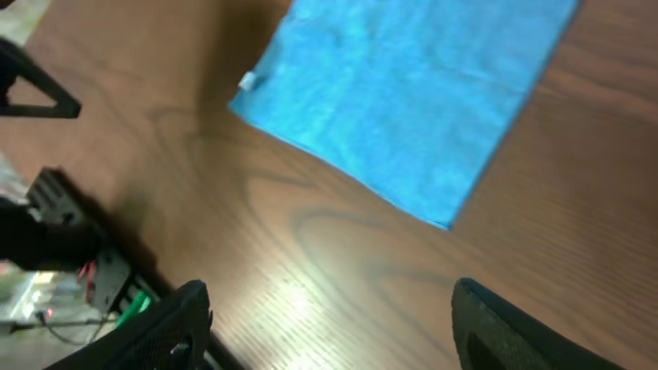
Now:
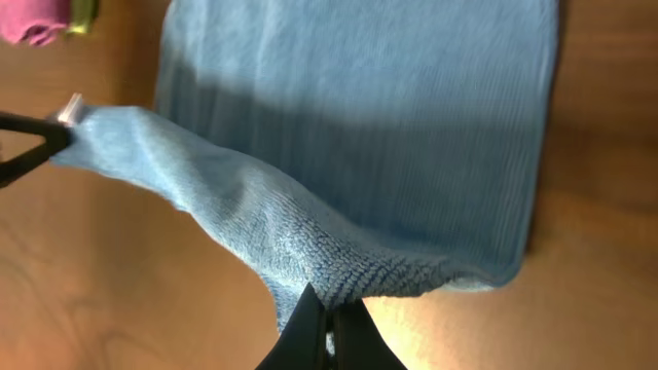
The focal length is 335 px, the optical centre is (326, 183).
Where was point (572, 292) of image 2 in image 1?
[566, 117]
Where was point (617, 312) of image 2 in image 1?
[582, 126]
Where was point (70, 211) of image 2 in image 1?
[183, 43]
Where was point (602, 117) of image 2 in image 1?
[603, 48]
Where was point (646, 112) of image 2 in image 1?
[621, 49]
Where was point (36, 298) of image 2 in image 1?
[107, 106]
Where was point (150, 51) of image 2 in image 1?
out of view
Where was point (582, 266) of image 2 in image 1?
[574, 107]
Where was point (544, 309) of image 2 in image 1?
[550, 124]
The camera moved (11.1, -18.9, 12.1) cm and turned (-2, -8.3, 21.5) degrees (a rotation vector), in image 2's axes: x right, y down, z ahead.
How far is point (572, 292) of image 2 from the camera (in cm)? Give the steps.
Same point in image 1: (566, 117)
Lens distortion: small
Corrected for the turn = (566, 117) rotated by (2, 8.3, -21.5) degrees = (600, -8)
Shift in y = -8 − 292 = -300 px
Pixels from centre = -8 − 183 = -191 px
Depth = (focal length × move down − pixels from centre × move ahead) / shift = (335 × (-18.9) − (-191) × 12.1) / (-300) = (-6331.5 − (-2311.1)) / (-300) = -4020.4 / (-300) = 13.4 cm
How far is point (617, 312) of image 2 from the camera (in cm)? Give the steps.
Same point in image 1: (582, 126)
Lens distortion: small
Corrected for the turn = (582, 126) rotated by (2, 8.3, -21.5) degrees = (623, -7)
Shift in y = -7 − 312 = -319 px
Pixels from centre = -7 − 183 = -190 px
Depth = (focal length × move down − pixels from centre × move ahead) / shift = (335 × (-18.9) − (-190) × 12.1) / (-319) = (-6331.5 − (-2299)) / (-319) = -4032.5 / (-319) = 12.6 cm
